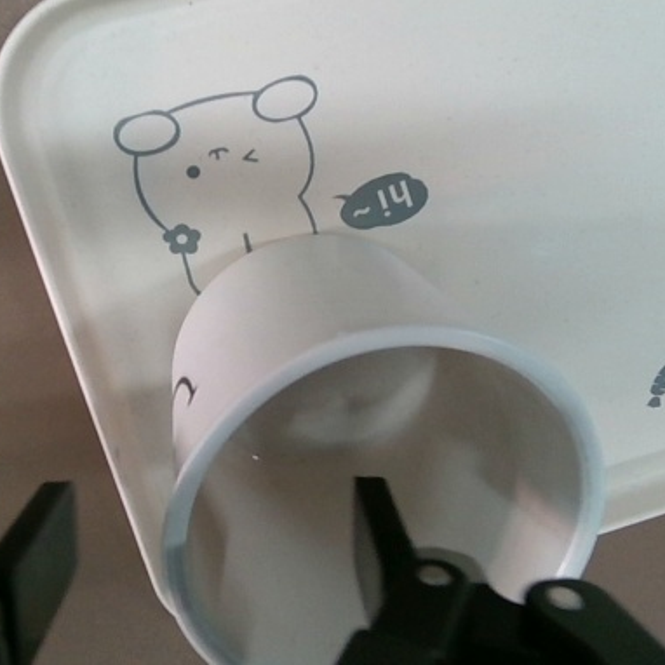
Query: Where's the tray at pixel 96,404 relative to the claw, left or right? Reply in plain English.
Result: In the photo, the tray at pixel 96,404 is found to the left of the gripper.
Query: Point the gripper at the tray at pixel 96,404: going by the camera picture, up or down? Reply in plain English.
Result: Seen from the hand camera, aiming at the tray at pixel 96,404 calls for a shift up.
